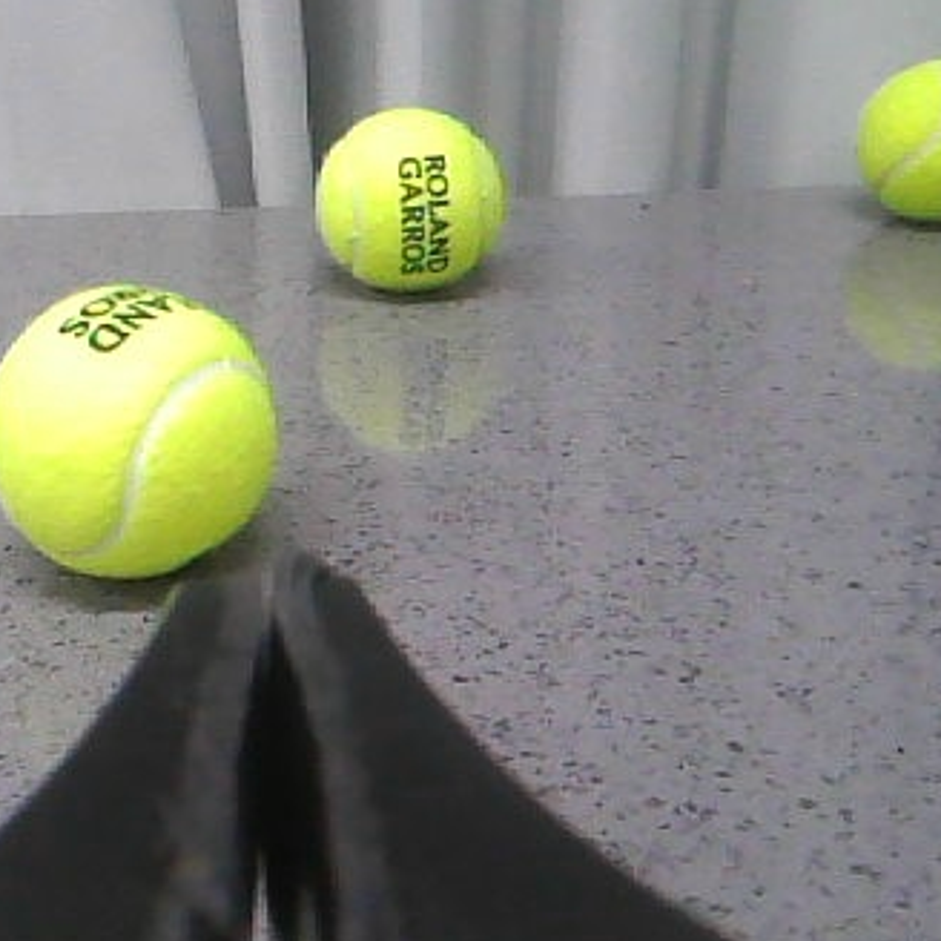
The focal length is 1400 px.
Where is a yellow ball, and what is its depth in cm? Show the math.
Position in the image: (411, 185)
Edge pixels: (317, 199), (503, 199)
Span in the image = 503 − 317 = 186 px
Actual span ≈ 6.7 cm
Distance from the camera = focal length × actual span ÷ span in the image = 1400 × 6.7 ÷ 186 = 50.4 cm
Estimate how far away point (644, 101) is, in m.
0.64
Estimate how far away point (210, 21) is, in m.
0.64
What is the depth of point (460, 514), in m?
0.36
